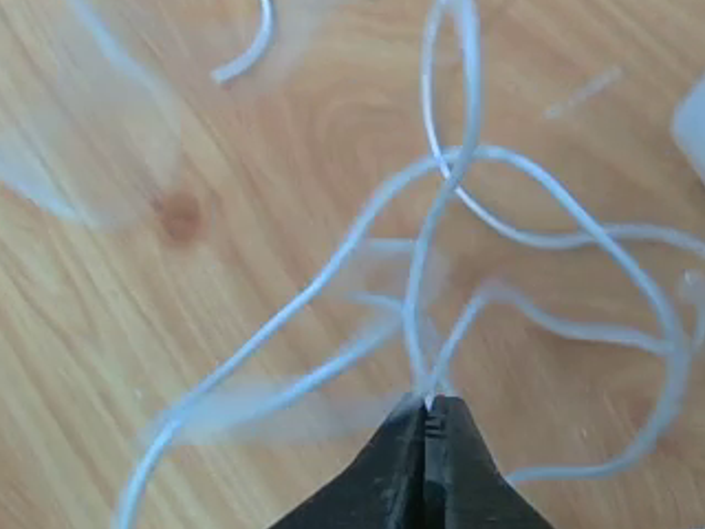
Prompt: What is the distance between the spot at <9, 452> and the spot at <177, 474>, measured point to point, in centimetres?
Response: approx. 4.4 cm

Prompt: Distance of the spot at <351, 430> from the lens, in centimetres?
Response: approx. 21.5 cm

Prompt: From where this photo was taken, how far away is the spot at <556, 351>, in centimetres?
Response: approx. 20.8 cm

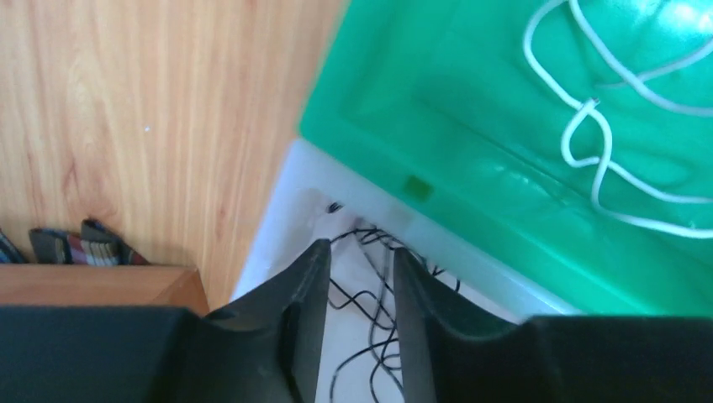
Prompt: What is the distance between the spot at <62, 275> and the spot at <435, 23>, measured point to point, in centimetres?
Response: approx. 28.0 cm

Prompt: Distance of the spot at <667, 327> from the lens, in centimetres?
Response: approx. 3.4 cm

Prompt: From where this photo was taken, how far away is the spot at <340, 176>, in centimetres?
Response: approx. 9.4 cm

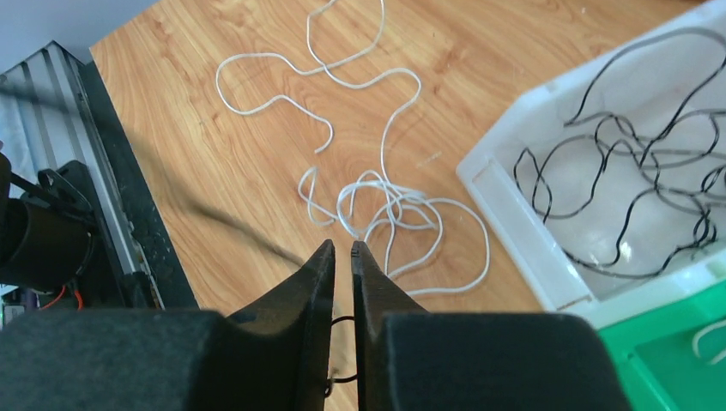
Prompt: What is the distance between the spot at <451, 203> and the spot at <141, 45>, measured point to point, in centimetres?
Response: approx. 39.9 cm

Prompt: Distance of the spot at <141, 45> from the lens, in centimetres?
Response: approx. 41.9 cm

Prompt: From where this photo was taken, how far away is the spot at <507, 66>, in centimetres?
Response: approx. 30.3 cm

